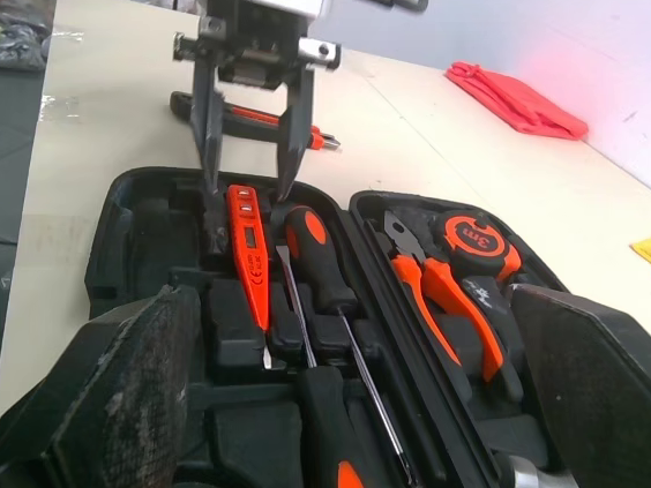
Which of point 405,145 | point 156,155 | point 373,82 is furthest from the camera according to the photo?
point 373,82

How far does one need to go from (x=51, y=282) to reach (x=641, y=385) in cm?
25.0

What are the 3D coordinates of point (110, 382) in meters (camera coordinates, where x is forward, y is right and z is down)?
(0.059, -0.028, 0.018)

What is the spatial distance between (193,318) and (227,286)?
131 millimetres

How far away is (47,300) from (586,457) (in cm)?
23.3

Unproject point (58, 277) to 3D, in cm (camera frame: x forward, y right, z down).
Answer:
(23.4, -13.9, 1.7)

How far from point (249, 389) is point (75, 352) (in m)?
0.145

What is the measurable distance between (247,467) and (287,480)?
0.015m

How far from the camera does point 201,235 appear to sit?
0.881ft

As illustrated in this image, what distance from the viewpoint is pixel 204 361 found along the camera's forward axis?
20.7 cm

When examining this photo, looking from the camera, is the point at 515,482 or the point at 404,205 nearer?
the point at 515,482

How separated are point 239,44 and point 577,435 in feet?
0.773

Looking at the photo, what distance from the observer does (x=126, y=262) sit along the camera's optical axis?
0.749 feet

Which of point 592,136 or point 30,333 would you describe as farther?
point 592,136

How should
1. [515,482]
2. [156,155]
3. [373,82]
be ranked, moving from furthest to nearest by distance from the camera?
[373,82]
[156,155]
[515,482]

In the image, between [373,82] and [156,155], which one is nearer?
[156,155]

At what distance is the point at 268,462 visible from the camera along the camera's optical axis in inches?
6.53

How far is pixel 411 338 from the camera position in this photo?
232 millimetres

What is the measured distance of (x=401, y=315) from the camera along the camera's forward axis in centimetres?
24.3

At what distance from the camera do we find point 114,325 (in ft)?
0.228

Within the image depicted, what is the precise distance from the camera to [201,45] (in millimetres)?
250

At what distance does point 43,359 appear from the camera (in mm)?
198

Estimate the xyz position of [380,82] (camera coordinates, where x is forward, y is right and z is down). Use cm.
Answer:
(68.5, 8.1, -24.3)
